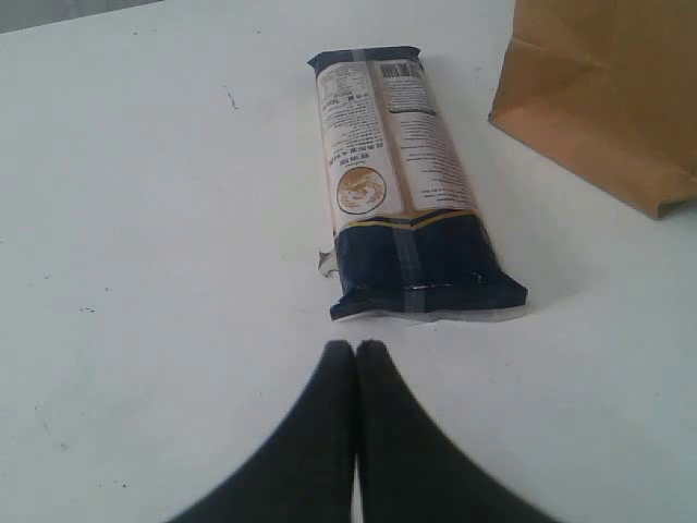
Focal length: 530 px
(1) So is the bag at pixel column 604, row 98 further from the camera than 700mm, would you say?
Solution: No.
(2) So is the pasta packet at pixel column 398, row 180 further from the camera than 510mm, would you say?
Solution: No.
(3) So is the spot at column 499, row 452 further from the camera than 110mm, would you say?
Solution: Yes.
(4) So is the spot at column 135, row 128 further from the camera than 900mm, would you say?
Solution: No.
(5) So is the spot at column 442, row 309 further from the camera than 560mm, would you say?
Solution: No.
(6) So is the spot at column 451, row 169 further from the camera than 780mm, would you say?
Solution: No.
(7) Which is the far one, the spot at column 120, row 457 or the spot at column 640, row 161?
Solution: spot at column 640, row 161
